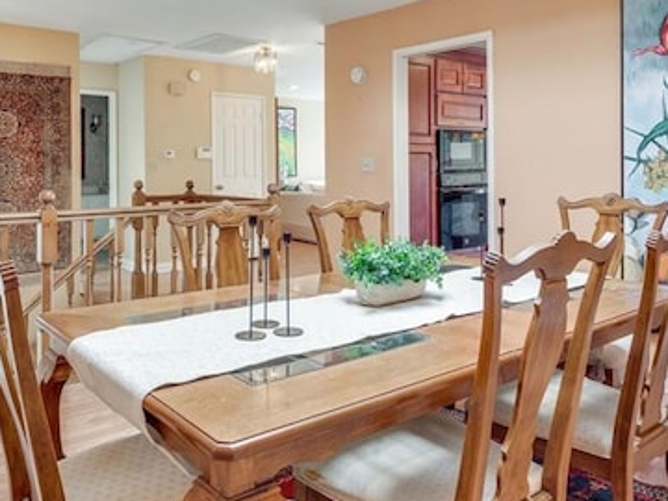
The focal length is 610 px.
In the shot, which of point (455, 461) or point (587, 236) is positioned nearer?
point (455, 461)

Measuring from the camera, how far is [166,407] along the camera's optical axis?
3.85ft

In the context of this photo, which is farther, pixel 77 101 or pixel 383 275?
pixel 77 101

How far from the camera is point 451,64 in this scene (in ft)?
17.5

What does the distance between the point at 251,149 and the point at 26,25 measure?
9.97 feet

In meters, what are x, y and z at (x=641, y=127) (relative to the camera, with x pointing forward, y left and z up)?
(3.46, -1.67, 0.68)

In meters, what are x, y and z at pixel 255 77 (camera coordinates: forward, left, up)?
(7.43, 0.99, 2.15)

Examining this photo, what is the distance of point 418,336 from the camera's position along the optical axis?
64.5 inches

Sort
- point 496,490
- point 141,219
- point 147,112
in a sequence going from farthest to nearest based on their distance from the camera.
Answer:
point 147,112
point 141,219
point 496,490

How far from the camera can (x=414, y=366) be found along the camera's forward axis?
1.41 metres

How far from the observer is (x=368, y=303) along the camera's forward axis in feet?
6.36

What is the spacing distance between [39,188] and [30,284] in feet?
2.80

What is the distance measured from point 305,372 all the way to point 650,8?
3.09 metres

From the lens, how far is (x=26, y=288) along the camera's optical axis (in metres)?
5.24

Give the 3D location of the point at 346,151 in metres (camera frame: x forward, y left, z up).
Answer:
(5.25, -0.09, 0.86)

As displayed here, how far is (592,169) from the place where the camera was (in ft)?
12.3

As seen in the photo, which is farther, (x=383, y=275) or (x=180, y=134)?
(x=180, y=134)

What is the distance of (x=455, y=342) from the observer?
160 cm

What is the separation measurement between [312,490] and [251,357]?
361 millimetres

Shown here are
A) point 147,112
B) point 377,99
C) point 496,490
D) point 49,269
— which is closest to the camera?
point 496,490

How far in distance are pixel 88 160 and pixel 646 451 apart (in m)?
7.50

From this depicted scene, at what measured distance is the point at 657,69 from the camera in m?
3.36

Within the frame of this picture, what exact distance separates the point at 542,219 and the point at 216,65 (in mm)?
4540
